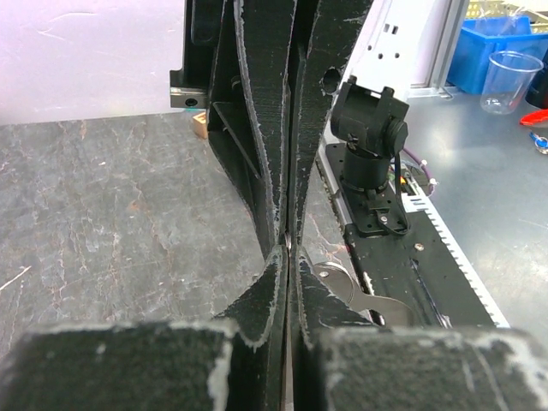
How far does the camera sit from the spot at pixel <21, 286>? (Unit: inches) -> Around 16 inches.
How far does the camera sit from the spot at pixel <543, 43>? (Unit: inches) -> Around 27 inches.
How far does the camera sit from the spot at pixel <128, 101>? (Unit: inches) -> Around 29 inches.
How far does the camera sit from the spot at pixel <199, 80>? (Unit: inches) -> Around 7 inches.
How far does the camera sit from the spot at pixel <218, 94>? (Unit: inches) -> Around 7 inches.
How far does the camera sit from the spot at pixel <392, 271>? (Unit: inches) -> Around 16 inches.
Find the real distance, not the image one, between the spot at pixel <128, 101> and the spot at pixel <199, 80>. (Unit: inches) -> Around 24 inches.
